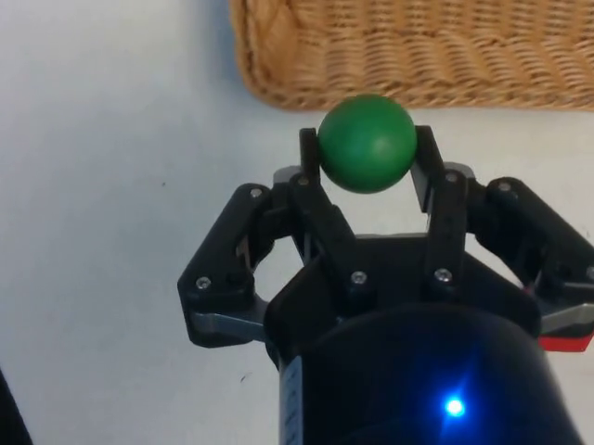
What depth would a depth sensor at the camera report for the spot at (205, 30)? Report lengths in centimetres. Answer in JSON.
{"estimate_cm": 37.8}
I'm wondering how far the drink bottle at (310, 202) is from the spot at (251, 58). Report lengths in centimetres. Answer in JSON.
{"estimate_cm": null}
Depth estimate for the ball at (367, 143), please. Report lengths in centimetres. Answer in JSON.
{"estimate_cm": 19.6}
